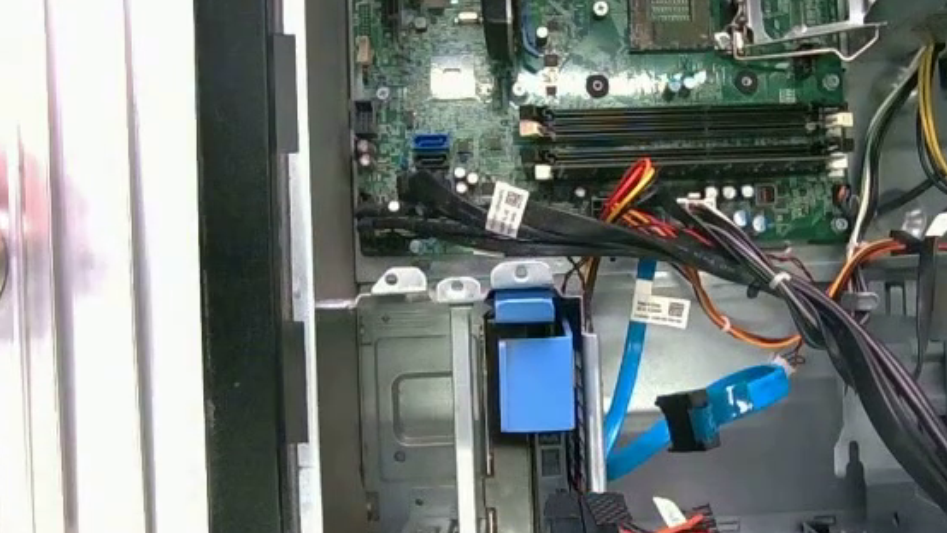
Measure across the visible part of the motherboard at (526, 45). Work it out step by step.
Physical span ≈ 23.3 cm
Endpoints: (354, 45), (829, 45)
Span in the image = 829 - 354 = 475 px
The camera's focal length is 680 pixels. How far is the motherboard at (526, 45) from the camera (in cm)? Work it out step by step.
Distance from the camera = focal length * physical span / span in the image = 680 * 23.3 / 475 = 33.4 cm
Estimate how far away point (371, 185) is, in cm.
33.0
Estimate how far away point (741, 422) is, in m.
0.351
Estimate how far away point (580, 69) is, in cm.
33.6
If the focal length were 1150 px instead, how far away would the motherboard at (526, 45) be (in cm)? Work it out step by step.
Distance from the camera = focal length * physical span / span in the image = 1150 * 23.3 / 475 = 56.4 cm
